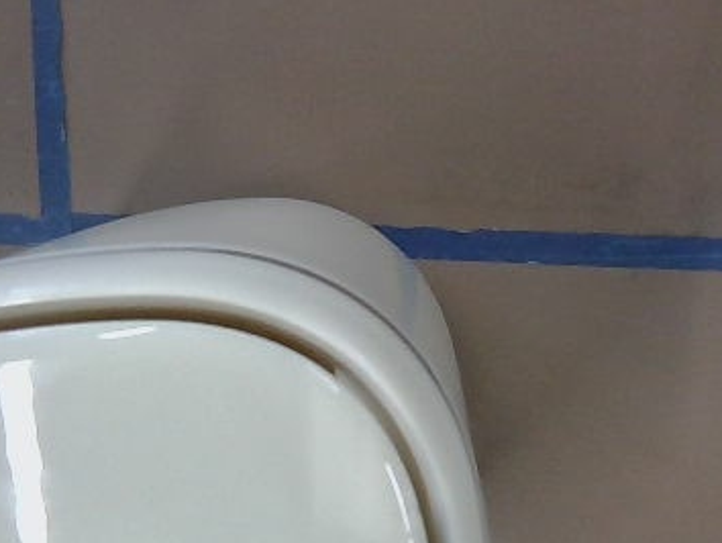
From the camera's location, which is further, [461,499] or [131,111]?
[131,111]

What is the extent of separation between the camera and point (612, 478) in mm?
292

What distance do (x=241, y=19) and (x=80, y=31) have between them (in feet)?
0.156

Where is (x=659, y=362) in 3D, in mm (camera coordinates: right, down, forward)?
(90, 27, 284)

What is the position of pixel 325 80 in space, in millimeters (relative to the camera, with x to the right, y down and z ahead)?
(-10, -55, 275)

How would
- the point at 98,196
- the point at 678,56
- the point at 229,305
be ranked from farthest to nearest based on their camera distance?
the point at 98,196, the point at 678,56, the point at 229,305

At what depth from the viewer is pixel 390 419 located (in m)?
0.152

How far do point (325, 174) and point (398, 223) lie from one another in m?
0.026

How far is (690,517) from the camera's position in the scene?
0.293m

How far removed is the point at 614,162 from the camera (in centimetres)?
27.3

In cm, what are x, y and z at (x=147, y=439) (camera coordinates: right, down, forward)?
(-3.5, 2.7, 15.3)

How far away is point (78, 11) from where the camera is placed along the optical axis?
0.277 meters

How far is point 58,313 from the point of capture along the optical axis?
149 mm

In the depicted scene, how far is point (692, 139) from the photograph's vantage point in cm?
27.0

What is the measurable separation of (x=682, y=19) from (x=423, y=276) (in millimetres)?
102

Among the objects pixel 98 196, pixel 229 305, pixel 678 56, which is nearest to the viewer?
pixel 229 305

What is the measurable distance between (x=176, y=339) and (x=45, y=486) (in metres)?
0.036

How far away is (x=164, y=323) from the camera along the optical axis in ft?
0.483

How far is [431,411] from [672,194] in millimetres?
147

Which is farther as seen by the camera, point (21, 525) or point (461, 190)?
point (461, 190)

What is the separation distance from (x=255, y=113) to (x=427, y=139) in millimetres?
51

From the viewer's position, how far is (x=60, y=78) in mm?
281

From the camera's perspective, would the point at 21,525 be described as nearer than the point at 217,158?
Yes
